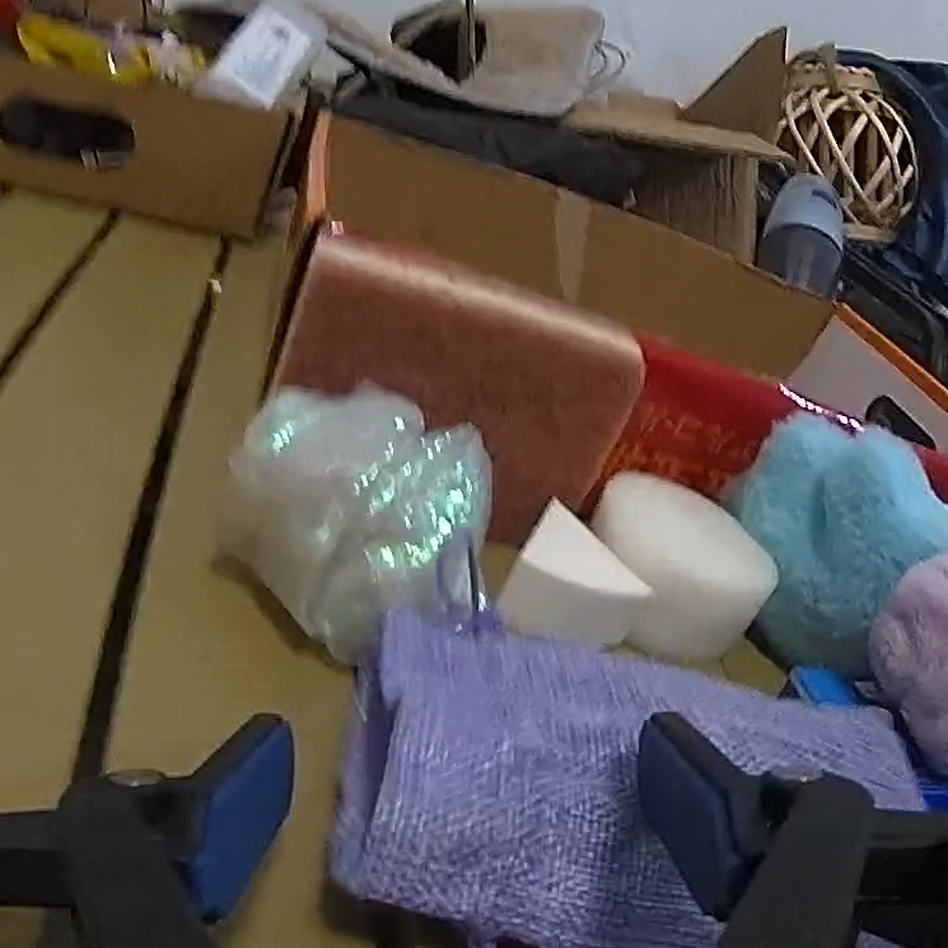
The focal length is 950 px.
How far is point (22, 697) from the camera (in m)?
0.17
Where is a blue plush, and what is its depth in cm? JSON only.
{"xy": [846, 515], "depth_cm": 26.7}
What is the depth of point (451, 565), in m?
0.21
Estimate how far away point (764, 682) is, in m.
0.28
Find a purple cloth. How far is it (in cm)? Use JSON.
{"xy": [493, 751], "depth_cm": 15.9}
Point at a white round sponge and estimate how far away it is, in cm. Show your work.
Pixel: (705, 573)
Endpoints: (594, 517), (747, 625)
Span in the image = sqrt((747 - 594)^2 + (625 - 517)^2) = 187 px
Real span ≈ 5.5 cm
Depth = focal length * real span / span in the image = 950 * 5.5 / 187 = 27.9 cm
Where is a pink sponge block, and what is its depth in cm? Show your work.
Pixel: (542, 378)
Endpoints: (290, 333), (610, 450)
Span in the image = sqrt((610 - 290)^2 + (450 - 333)^2) = 341 px
Real span ≈ 9.7 cm
Depth = focal length * real span / span in the image = 950 * 9.7 / 341 = 27.0 cm
